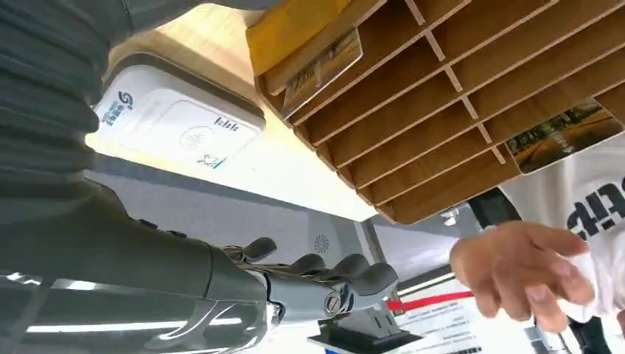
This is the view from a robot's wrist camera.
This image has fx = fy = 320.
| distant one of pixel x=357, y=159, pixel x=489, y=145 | pixel x=357, y=159 |
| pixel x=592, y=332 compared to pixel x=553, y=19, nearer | pixel x=553, y=19 |
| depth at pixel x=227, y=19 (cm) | 23 |
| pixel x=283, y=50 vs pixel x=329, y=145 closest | pixel x=283, y=50 |
